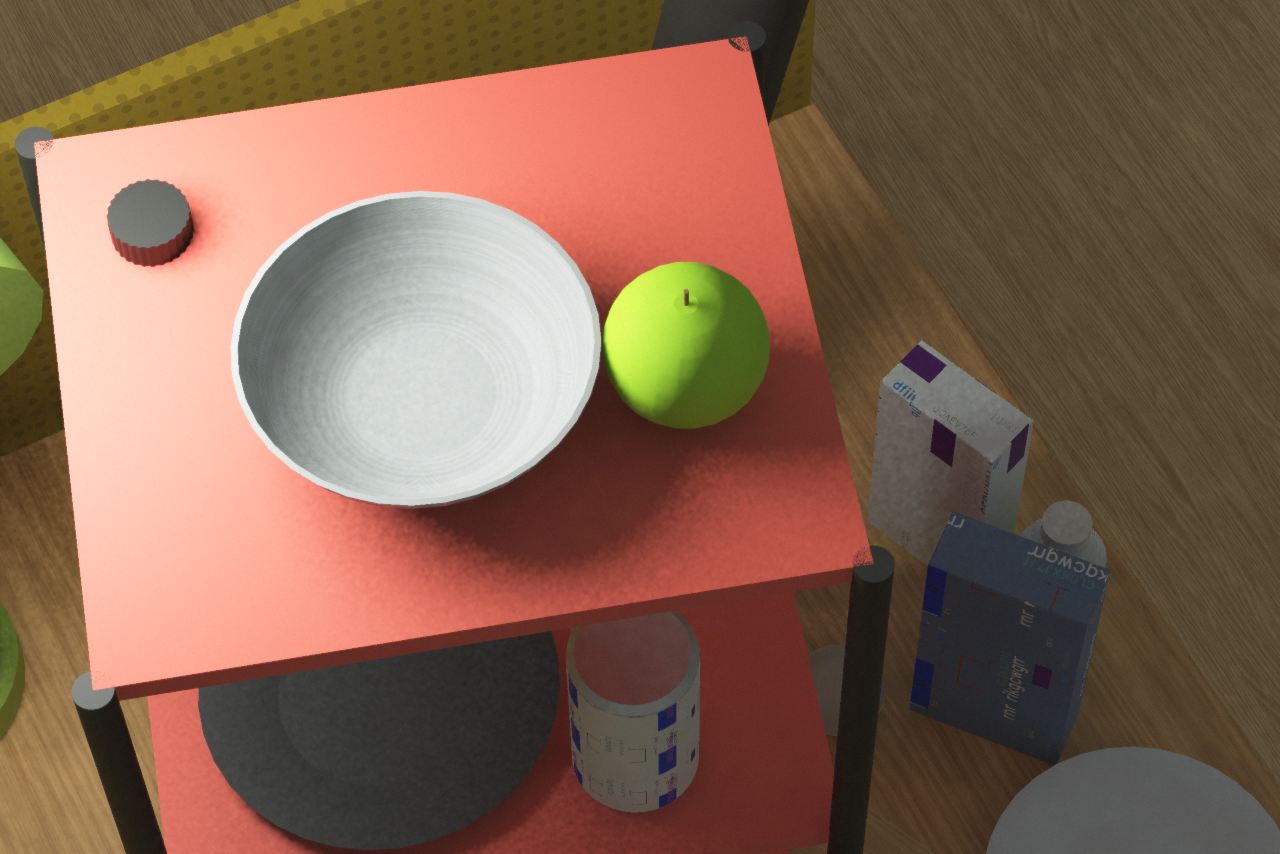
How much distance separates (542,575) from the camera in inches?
60.56

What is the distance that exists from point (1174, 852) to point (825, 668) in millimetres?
238

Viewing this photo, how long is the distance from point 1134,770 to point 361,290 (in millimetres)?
724

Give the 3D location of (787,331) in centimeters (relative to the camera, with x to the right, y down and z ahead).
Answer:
(6.8, -4.4, 160.2)

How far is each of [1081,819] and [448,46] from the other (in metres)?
0.620

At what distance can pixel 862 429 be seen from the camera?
88.95 inches

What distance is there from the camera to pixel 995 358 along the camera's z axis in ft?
9.937

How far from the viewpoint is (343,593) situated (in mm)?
1535

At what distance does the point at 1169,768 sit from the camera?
6.932ft

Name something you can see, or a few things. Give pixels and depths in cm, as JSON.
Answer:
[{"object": "bowl", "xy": [415, 349], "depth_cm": 159.5}, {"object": "can", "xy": [634, 709], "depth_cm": 168.8}]

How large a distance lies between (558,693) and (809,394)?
299 millimetres

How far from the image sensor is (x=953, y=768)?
7.004ft

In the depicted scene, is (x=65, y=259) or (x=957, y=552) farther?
(x=957, y=552)

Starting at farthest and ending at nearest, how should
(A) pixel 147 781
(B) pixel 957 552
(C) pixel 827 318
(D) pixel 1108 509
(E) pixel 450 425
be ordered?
(D) pixel 1108 509, (C) pixel 827 318, (A) pixel 147 781, (B) pixel 957 552, (E) pixel 450 425

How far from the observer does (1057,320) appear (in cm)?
304.8

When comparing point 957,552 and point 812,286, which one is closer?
point 957,552

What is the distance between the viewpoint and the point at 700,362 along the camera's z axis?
1522 mm

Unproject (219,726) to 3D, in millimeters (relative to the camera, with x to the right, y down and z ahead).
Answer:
(-219, 156, 1804)
